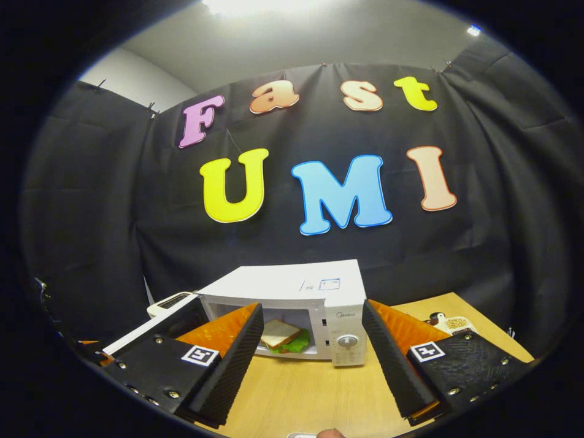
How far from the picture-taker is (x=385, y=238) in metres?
0.66

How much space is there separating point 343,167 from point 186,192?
0.70m

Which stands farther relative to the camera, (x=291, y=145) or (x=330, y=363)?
(x=291, y=145)

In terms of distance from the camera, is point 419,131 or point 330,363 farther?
point 419,131

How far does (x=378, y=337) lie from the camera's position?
0.10 meters

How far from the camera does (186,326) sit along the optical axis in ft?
1.07

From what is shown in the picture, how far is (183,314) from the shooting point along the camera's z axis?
0.33 metres

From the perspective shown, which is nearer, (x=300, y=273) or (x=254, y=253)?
(x=300, y=273)

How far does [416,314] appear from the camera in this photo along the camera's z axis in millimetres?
500

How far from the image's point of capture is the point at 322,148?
72.0 cm

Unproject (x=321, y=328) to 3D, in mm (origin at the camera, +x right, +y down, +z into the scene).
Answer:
(56, 264, 356)

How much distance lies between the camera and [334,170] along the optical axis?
2.320ft

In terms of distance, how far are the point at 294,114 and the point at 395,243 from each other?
2.411 ft

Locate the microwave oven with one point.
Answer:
(297,311)

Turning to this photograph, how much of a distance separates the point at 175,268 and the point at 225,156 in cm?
64.4

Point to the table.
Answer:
(309, 397)

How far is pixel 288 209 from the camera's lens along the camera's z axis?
2.397 ft

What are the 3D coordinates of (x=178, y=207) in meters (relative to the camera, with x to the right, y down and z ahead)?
(-0.546, -0.067, 0.830)

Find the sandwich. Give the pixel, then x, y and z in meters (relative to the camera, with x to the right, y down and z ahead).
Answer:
[283,337], at (-0.029, 0.335, 0.413)

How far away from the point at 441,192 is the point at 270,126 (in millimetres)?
786
